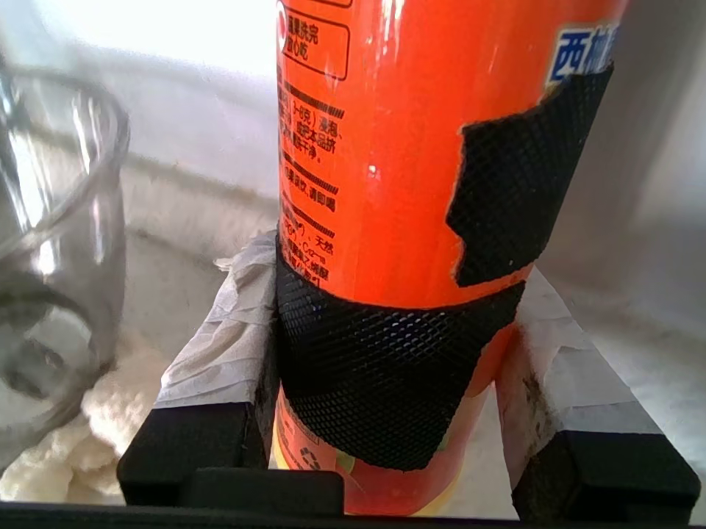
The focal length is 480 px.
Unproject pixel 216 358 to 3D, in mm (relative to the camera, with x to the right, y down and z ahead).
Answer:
(-26, 18, 91)

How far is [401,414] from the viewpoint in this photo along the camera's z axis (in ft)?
0.319

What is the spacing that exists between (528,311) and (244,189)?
6.09 inches

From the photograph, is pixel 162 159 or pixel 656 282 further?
pixel 162 159

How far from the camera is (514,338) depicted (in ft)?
0.348

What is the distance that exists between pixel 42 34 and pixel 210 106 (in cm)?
11.1

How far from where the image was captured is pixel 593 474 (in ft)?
0.243

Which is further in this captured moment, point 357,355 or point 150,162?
point 150,162

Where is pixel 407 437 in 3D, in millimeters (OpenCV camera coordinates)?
(12, 37, 101)

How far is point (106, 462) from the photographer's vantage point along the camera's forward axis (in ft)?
0.498

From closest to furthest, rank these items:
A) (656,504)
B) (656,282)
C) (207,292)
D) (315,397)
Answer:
1. (656,504)
2. (315,397)
3. (656,282)
4. (207,292)

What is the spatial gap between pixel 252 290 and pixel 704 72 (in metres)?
0.130

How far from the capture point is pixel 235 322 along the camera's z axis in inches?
3.99

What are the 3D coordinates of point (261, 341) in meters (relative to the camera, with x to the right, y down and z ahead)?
(-0.019, 0.016, 0.097)

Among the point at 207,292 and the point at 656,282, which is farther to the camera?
the point at 207,292

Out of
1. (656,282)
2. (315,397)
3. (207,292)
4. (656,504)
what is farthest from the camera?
(207,292)

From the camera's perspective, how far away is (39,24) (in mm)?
236

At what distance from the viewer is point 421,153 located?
0.069m

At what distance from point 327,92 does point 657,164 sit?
0.124 meters

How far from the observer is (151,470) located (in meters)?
0.069

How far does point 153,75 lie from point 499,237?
0.200 meters

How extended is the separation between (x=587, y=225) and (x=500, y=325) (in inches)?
3.86

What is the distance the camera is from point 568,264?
0.182m
